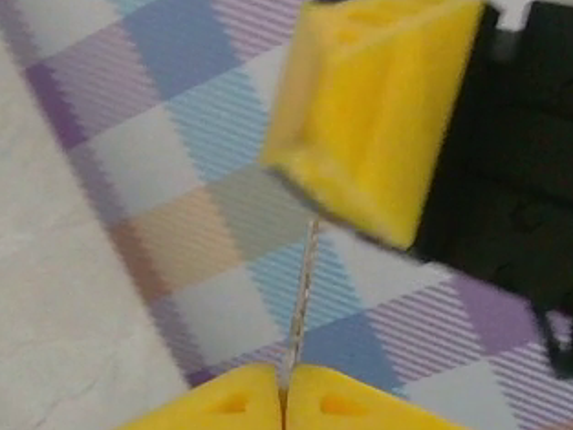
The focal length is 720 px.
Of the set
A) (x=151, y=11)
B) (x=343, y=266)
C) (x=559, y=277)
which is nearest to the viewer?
(x=559, y=277)

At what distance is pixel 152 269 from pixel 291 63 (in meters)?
0.63

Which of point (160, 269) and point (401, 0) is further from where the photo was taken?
point (160, 269)

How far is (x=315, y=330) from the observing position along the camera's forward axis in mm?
729

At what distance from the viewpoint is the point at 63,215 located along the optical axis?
0.60 metres

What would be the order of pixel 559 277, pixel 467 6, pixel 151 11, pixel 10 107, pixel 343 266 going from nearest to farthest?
pixel 467 6 → pixel 559 277 → pixel 10 107 → pixel 151 11 → pixel 343 266

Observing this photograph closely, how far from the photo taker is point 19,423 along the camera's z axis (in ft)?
1.57

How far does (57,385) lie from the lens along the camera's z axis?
524mm

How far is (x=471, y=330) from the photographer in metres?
0.70

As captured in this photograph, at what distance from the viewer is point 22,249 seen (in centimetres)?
53.8

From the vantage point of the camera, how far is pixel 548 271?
0.543 feet

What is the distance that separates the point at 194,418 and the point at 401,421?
22mm

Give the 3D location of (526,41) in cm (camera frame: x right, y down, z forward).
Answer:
(5.6, -4.1, 16.5)

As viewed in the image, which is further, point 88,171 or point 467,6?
point 88,171

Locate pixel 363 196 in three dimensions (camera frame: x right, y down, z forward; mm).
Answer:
(14, -4, 133)

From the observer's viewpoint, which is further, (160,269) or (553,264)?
(160,269)

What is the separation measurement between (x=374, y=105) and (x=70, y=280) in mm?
500

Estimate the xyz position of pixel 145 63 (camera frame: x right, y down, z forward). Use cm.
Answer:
(-13.3, -14.4, 66.9)

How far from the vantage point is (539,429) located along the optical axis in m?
0.72

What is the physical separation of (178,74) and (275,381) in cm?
60.7

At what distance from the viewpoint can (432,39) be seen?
0.13m

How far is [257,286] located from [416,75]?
1.974ft

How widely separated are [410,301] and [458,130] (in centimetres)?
55.2
